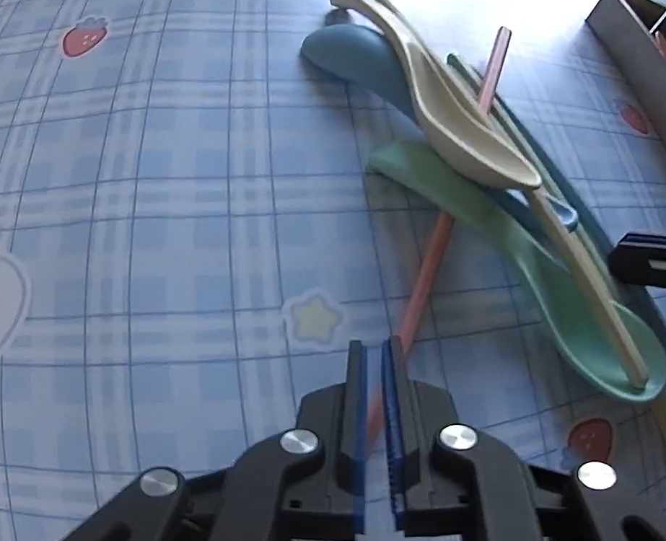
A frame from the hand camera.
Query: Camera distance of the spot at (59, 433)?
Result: Looks like 118 mm.
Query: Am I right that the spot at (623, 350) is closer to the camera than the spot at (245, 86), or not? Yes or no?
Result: Yes.
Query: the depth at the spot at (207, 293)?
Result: That's 144 mm.
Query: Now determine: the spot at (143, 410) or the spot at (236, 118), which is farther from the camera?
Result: The spot at (236, 118), I'd say.
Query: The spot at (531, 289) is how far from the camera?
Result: Estimated at 151 mm.
